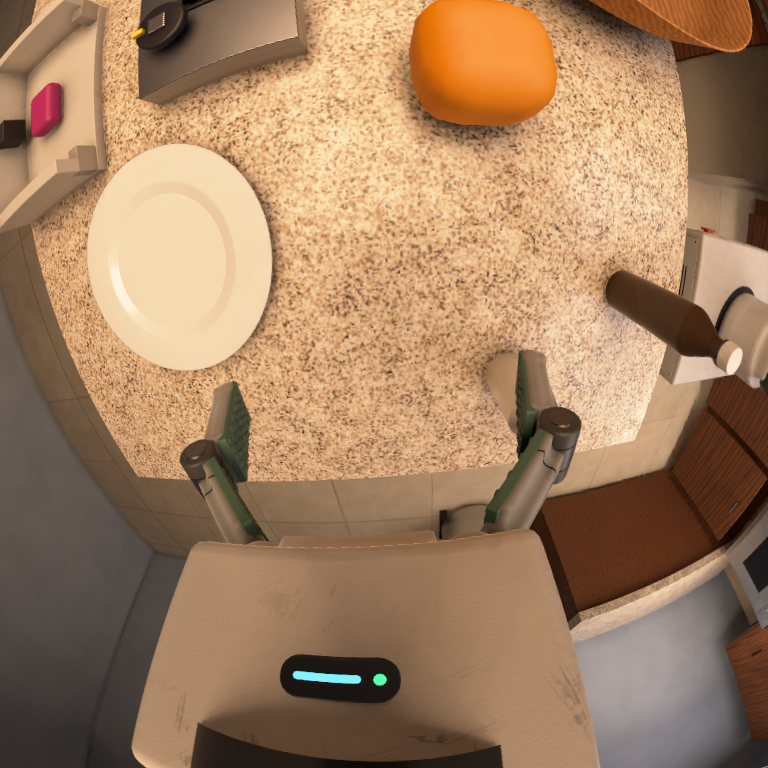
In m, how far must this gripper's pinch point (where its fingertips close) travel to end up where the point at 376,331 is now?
0.266

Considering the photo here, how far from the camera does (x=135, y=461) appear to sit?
1.833ft

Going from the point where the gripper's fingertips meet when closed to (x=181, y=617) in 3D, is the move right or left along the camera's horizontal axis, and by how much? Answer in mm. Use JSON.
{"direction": "left", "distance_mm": 35}

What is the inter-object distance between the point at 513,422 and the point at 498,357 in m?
0.109

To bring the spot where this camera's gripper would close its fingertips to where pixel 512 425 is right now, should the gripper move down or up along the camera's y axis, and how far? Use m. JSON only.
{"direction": "down", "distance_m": 0.045}

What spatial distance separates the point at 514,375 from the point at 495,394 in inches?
1.44

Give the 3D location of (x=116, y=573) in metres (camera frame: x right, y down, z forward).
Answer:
(-2.560, 1.813, 2.027)

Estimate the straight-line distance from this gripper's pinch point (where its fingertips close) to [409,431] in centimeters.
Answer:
35.2

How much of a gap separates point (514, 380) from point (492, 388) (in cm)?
4.5

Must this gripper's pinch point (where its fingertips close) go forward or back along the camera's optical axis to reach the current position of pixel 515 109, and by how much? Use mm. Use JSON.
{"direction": "forward", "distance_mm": 37}

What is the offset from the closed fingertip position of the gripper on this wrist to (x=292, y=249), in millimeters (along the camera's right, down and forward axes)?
(-105, -161, 200)

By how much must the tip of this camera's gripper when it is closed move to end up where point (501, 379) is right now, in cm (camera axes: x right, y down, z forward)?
(14.7, -0.6, 22.5)

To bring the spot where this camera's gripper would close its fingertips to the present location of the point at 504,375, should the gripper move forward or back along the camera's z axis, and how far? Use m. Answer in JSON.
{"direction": "forward", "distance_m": 0.224}

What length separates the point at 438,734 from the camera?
0.027 meters

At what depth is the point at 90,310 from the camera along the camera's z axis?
0.382 metres

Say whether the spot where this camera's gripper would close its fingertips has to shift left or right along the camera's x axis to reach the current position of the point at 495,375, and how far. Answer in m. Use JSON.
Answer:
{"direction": "right", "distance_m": 0.145}

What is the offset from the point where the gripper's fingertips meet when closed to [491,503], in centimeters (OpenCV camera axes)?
(3.2, 3.0, -8.0)

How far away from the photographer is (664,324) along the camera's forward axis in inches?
10.39

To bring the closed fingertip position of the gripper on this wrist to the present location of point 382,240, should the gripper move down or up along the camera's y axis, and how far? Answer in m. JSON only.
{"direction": "up", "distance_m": 0.167}

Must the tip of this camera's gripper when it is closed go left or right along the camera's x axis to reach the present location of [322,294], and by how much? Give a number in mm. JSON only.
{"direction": "left", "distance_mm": 72}
